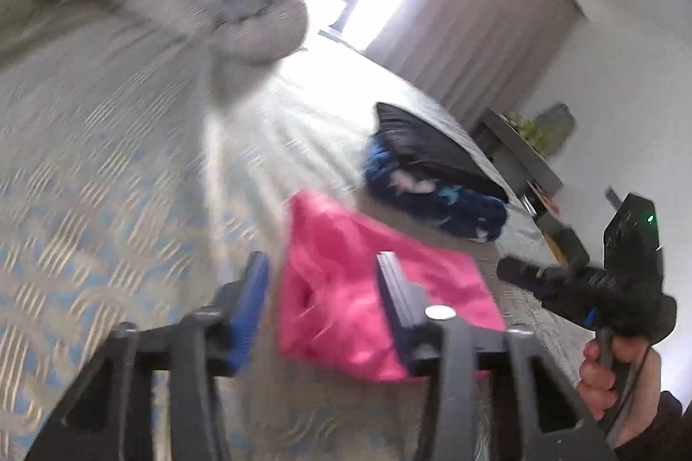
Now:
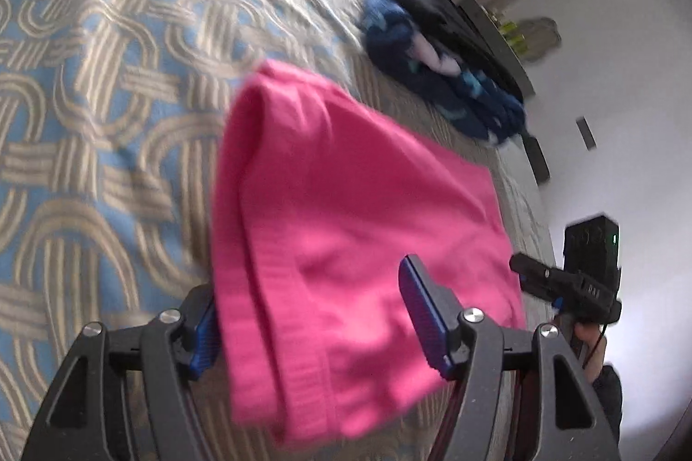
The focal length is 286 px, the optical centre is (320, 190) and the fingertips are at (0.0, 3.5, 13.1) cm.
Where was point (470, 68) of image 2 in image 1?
[447, 184]
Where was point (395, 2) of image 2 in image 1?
[385, 148]
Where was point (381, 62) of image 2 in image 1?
[376, 193]
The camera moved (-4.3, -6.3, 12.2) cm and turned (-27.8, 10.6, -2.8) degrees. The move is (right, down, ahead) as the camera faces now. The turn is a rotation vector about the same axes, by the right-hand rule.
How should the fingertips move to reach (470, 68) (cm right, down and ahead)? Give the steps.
Same point in image 1: (447, 184)
Lens distortion: too large to triangulate
Depth by eye ≈ 25.2 cm
Right of the camera ≈ 15.8 cm
Down from the camera ≈ -12.9 cm
From the fingertips = (right, down, depth) − fingertips = (15.8, -12.9, 25.2) − (0.0, 3.5, 13.1) = (15.8, -16.4, 12.1) cm
Between the fingers? no
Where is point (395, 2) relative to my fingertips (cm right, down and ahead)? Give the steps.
Same point in image 1: (385, 148)
Lens distortion: too large to triangulate
Depth by eye ≈ 22.9 cm
Right of the camera ≈ 7.4 cm
Down from the camera ≈ -18.5 cm
From the fingertips = (right, down, depth) − fingertips = (7.4, -18.5, 22.9) − (0.0, 3.5, 13.1) = (7.4, -22.0, 9.8) cm
Between the fingers? no
